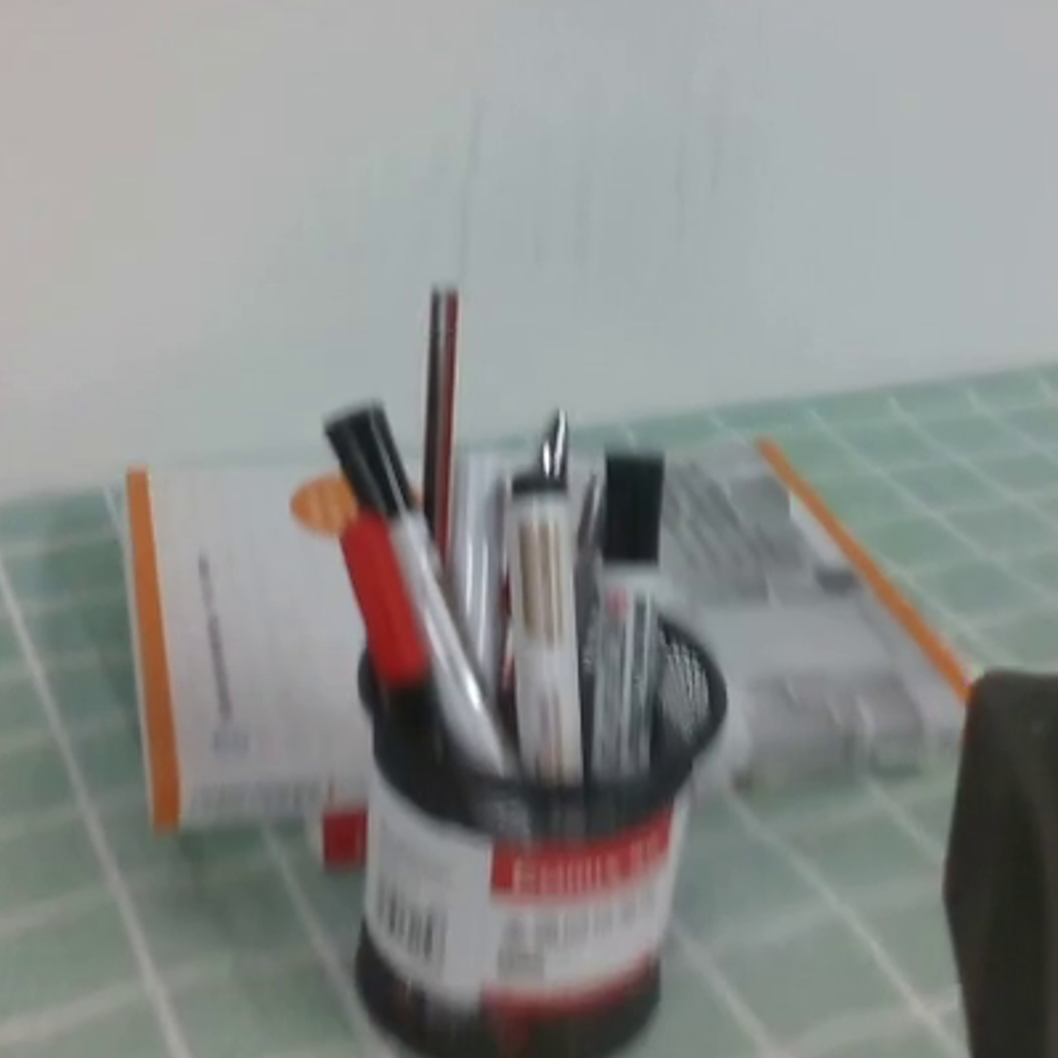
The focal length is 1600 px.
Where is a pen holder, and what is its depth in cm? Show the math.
Pixel: (515, 894)
Endpoints: (370, 842), (681, 845)
Apparent size = sqrt((681 - 370)^2 + (845 - 842)^2) = 311 px
Actual size: about 7.7 cm
Distance = focal length * actual size / apparent size = 1600 * 7.7 / 311 = 39.6 cm
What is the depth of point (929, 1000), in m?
0.446
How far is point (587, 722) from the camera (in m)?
0.384
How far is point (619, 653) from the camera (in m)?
0.400
